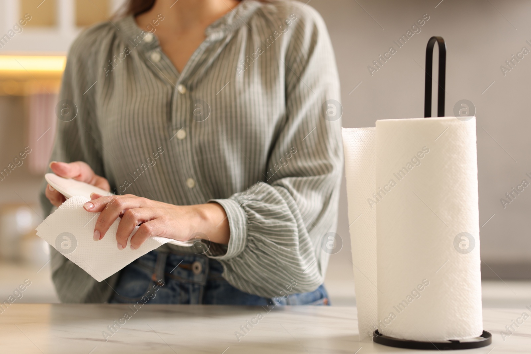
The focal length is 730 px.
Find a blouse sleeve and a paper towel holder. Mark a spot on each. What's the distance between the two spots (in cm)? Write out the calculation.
Blouse sleeve: pixel (292, 178), depth: about 104.8 cm
Paper towel holder: pixel (440, 112), depth: about 77.0 cm
Offset in the image plane: about 16.3 cm
Depth offset = 104.8 - 77.0 = 27.8 cm
Straight-line distance = sqrt(offset in the image plane^2 + depth offset^2) = sqrt(16.3^2 + 27.8^2) = 32.2 cm
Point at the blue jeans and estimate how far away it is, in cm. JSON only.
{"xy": [191, 284], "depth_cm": 107.8}
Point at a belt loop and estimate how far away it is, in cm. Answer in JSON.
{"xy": [160, 268], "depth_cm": 109.0}
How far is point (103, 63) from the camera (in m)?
1.190
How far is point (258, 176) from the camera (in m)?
1.120
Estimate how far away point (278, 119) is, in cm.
111.2
